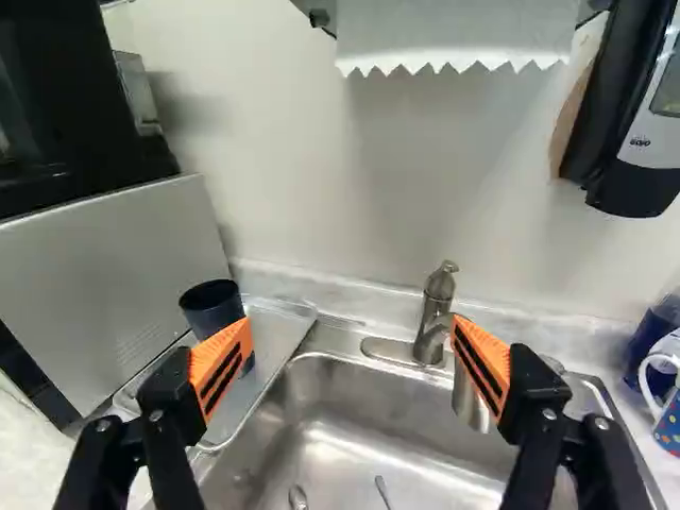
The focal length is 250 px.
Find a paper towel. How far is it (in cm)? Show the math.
Pixel: (452, 32)
Edges: (337, 38), (572, 38)
Size in pixels = 572 − 337 = 235 px
Physical size ≈ 19.7 cm
Distance from the camera = focal length × physical size / size in pixels = 250 × 19.7 / 235 = 21.0 cm
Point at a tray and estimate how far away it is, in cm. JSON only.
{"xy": [279, 329], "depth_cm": 56.4}
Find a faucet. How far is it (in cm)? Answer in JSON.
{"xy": [436, 303], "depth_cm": 41.2}
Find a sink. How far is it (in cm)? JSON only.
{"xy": [351, 435], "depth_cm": 55.5}
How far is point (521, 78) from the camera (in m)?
0.345
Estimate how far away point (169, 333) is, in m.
0.491
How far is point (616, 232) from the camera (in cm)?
39.3
